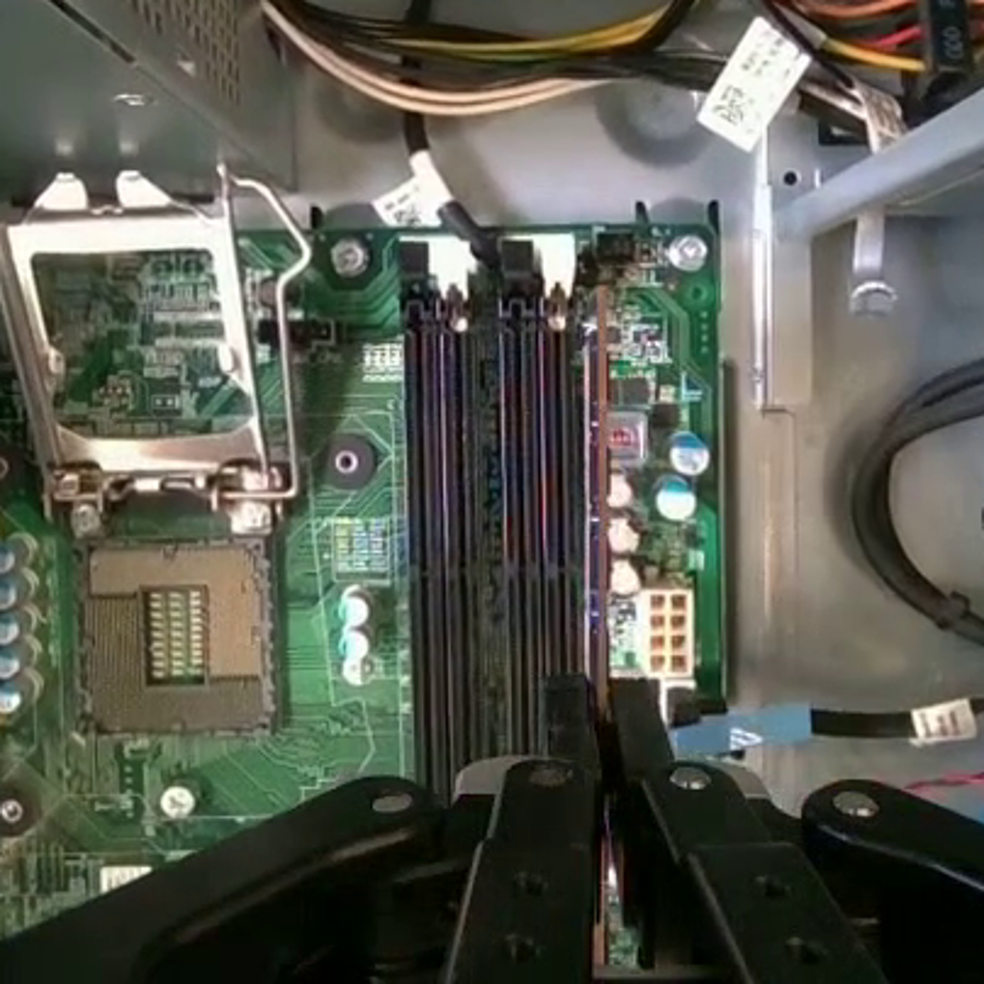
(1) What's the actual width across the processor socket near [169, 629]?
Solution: 3.9 centimetres.
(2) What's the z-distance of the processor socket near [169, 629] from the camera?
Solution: 20.7 centimetres.
